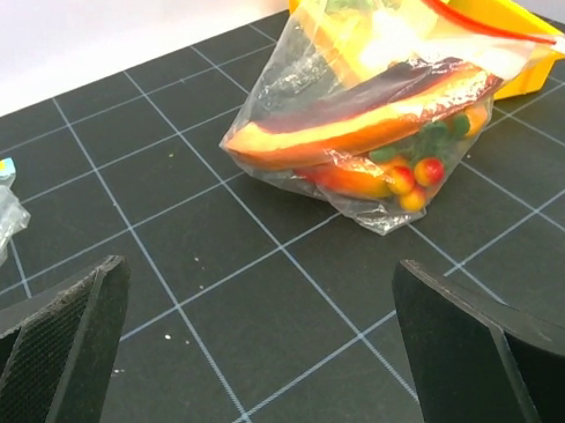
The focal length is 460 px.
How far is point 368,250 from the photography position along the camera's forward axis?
0.401m

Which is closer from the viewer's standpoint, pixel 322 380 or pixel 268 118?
pixel 322 380

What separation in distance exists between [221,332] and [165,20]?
497 mm

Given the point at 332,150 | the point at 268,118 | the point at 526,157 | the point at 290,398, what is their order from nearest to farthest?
1. the point at 290,398
2. the point at 332,150
3. the point at 268,118
4. the point at 526,157

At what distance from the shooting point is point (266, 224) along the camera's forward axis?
0.428 meters

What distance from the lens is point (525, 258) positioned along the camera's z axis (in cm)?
38.6

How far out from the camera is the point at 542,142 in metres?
0.485

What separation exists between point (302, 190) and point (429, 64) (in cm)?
15.2

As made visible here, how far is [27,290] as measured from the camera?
391mm

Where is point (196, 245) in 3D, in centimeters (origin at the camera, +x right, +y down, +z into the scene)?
(-7.9, 3.1, 41.6)

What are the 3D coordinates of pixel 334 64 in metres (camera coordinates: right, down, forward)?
(0.046, -0.132, 0.409)

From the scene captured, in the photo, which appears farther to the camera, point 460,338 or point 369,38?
point 369,38

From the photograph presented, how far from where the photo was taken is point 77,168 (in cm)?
50.3

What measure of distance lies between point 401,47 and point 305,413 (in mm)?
291

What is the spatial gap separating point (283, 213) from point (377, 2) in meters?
0.206

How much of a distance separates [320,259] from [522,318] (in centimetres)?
30.3

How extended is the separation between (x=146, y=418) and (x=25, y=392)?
0.256 m

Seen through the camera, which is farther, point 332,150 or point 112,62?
point 112,62

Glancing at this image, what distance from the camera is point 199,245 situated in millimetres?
416

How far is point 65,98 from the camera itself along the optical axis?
0.605 metres

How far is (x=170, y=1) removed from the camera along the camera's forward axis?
2.120ft

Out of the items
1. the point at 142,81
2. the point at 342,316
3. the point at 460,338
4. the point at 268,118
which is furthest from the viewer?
the point at 142,81

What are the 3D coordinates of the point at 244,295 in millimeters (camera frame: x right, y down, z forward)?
(-32, 70, 376)
